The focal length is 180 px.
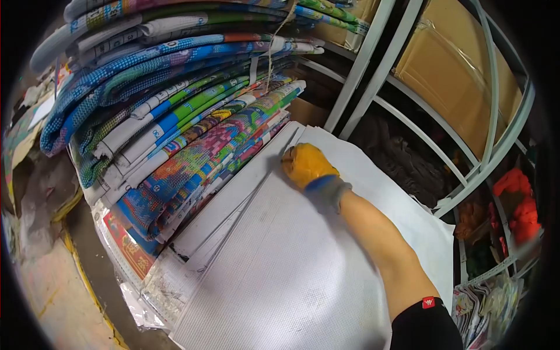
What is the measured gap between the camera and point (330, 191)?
270 millimetres

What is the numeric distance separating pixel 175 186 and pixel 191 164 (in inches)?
1.44

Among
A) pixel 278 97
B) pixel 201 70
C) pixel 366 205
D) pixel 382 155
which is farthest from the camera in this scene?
pixel 382 155

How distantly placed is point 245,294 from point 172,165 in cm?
19.6

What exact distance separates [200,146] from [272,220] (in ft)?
0.513

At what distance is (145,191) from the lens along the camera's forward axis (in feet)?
0.608

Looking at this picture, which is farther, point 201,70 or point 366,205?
point 366,205

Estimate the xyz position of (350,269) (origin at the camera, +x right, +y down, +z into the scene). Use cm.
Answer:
(12.7, 14.5, 25.3)

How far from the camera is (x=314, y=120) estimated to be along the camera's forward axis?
530 millimetres

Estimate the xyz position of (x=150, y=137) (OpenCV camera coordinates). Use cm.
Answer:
(-15.4, -5.6, 18.1)

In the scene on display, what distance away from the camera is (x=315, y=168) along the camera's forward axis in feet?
0.926

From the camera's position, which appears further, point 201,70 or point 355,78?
point 355,78

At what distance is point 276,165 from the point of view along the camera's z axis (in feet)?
1.244

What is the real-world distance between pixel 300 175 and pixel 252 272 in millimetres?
167

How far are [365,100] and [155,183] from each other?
51.6 cm

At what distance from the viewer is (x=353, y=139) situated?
488 millimetres

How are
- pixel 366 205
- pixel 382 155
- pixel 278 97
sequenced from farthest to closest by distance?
1. pixel 382 155
2. pixel 278 97
3. pixel 366 205

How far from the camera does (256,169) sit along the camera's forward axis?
1.218 ft

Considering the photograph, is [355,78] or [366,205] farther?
[355,78]

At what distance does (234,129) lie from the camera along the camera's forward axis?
0.271 m

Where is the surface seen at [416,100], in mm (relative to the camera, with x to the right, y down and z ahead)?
(418, -237, 359)

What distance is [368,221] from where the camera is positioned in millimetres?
233

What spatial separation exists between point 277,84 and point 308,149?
0.676ft
